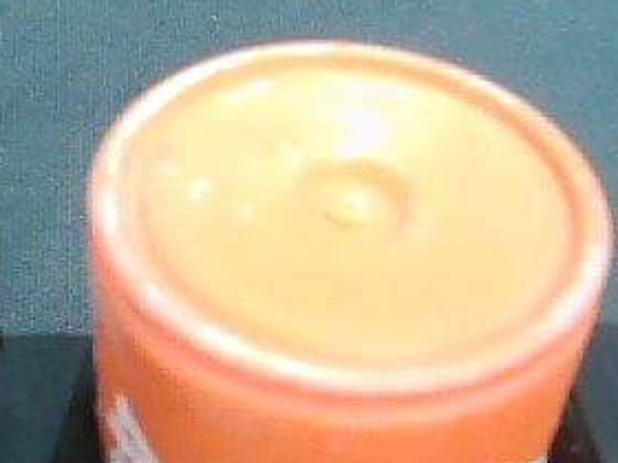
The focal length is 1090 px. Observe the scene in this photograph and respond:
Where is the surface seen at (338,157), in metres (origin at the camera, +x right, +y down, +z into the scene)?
(0.003, -0.006, 0.094)

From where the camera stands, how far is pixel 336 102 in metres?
0.098

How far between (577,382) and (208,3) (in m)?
0.478

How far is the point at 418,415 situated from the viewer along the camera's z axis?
3.15 inches

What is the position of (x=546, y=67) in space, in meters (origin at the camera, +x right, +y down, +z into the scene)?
(0.122, -0.084, 0.555)

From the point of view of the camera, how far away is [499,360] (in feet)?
0.264

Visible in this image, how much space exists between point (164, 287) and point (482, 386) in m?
0.024

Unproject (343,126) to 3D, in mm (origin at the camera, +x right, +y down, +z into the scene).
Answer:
(3, -9, 96)

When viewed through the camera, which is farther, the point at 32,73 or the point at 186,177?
the point at 32,73

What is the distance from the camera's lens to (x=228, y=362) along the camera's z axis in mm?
79

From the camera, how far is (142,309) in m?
0.082

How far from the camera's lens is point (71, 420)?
0.098 m

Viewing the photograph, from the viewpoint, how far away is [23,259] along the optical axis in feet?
1.511

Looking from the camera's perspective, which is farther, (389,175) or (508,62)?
(508,62)

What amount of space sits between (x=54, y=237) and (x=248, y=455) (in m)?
0.400

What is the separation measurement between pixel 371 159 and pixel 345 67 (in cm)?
1.2

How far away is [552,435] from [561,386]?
12mm

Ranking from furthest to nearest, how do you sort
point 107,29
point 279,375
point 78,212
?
point 107,29 → point 78,212 → point 279,375

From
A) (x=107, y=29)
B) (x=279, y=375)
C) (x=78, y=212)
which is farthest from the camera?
(x=107, y=29)

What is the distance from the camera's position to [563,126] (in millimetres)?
533

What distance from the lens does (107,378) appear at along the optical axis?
94 millimetres

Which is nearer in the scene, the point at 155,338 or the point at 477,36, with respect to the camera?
the point at 155,338
